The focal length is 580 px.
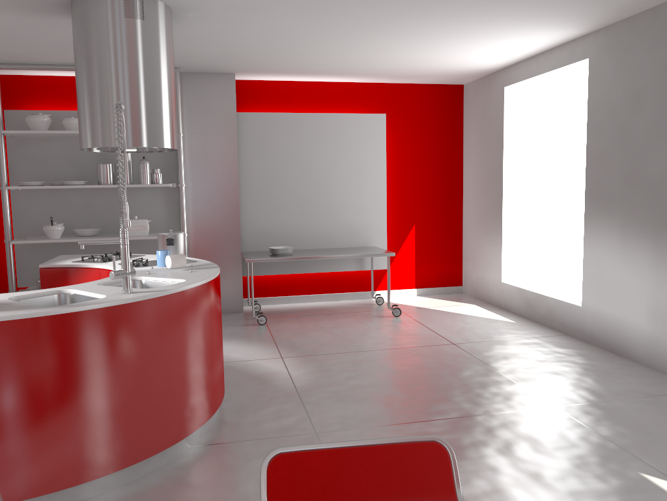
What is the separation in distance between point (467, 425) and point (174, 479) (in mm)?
1632

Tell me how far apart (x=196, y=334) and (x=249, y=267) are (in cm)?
342

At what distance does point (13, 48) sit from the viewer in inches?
195

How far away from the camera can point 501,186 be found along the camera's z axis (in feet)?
20.7

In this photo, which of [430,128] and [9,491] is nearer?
[9,491]

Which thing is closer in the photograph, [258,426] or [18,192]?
[258,426]

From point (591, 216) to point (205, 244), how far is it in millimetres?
3841

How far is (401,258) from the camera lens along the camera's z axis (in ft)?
23.5

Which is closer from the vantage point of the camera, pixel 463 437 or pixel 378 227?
pixel 463 437

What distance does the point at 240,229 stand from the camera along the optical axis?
20.8 ft

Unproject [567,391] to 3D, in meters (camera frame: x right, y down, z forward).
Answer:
(1.55, 0.93, 3.83)

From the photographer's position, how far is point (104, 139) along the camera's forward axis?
3.69m

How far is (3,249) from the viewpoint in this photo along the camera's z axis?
619 centimetres

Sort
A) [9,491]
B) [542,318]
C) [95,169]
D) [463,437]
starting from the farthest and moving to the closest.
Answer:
[95,169]
[542,318]
[463,437]
[9,491]

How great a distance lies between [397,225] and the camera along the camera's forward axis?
280 inches

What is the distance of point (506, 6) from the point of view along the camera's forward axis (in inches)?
159

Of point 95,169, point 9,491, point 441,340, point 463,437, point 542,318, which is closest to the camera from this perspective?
point 9,491

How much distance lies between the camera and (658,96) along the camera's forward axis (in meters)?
4.08

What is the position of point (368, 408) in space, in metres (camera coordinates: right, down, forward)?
(0.22, 0.98, 3.60)

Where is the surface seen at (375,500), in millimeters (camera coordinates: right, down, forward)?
(82, 487, 1129)

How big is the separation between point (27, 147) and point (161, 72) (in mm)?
2853

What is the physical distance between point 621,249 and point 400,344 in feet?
6.34

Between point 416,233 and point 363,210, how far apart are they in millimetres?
882
